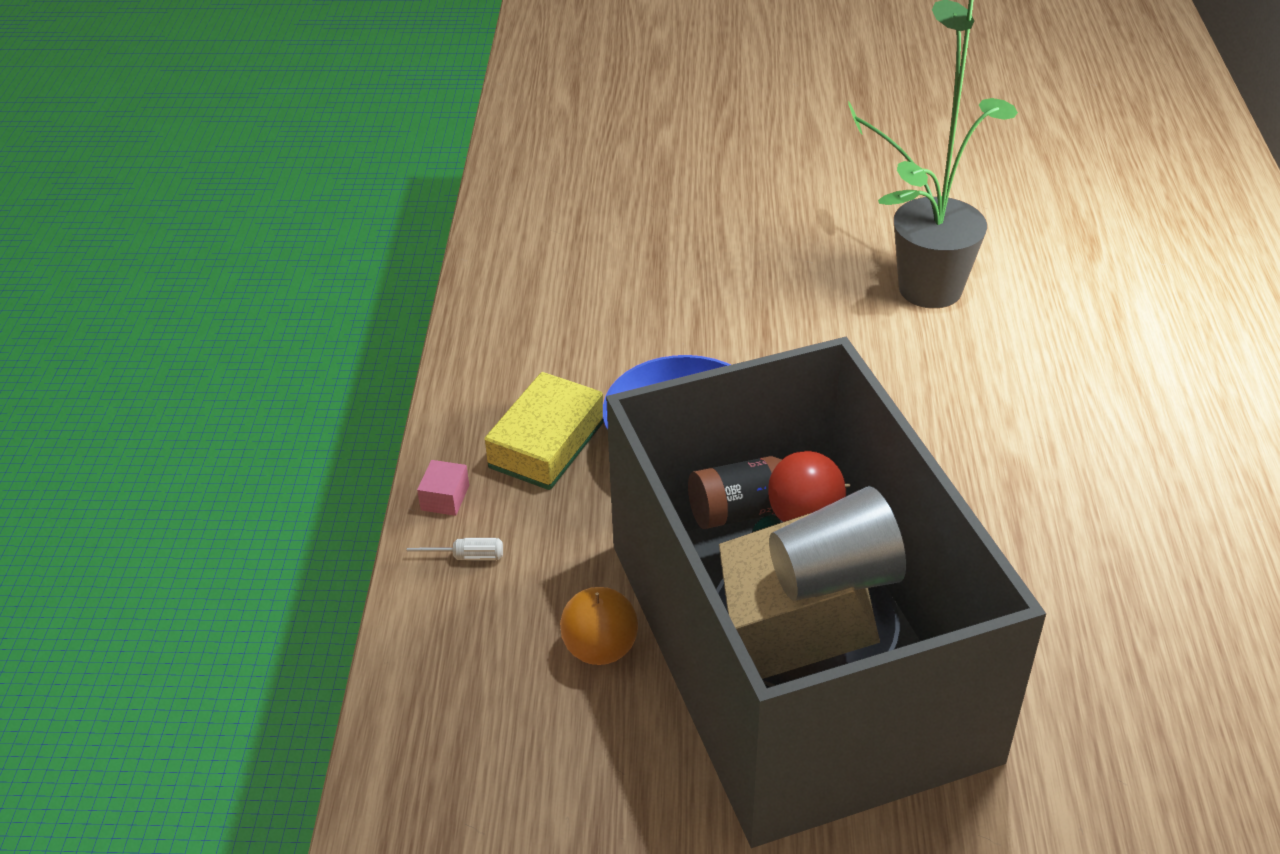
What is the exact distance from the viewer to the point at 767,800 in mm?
967

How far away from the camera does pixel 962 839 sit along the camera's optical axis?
1.004m

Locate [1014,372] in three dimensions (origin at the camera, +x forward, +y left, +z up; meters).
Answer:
(1.361, -0.353, 0.051)

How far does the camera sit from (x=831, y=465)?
3.548 feet

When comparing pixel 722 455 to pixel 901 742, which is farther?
pixel 722 455

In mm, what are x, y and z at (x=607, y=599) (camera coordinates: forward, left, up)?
(1098, 25, -131)

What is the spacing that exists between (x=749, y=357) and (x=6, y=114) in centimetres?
215.6

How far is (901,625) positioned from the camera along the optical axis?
113.9cm

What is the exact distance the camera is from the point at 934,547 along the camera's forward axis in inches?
41.62

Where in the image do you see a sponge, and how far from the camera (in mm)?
(544, 430), 1261 mm

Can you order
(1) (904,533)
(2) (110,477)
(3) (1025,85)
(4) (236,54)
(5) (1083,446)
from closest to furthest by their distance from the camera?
(1) (904,533) → (5) (1083,446) → (3) (1025,85) → (2) (110,477) → (4) (236,54)

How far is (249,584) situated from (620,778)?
109.0cm

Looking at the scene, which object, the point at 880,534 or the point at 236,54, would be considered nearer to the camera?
the point at 880,534

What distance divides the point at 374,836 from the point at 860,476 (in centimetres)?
46.5

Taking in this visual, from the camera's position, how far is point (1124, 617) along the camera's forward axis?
114.4cm

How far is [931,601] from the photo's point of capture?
3.566 ft

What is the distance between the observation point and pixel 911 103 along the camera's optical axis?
1718 millimetres

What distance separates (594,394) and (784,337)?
0.221 m

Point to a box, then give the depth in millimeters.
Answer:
(785, 620), 1009 millimeters
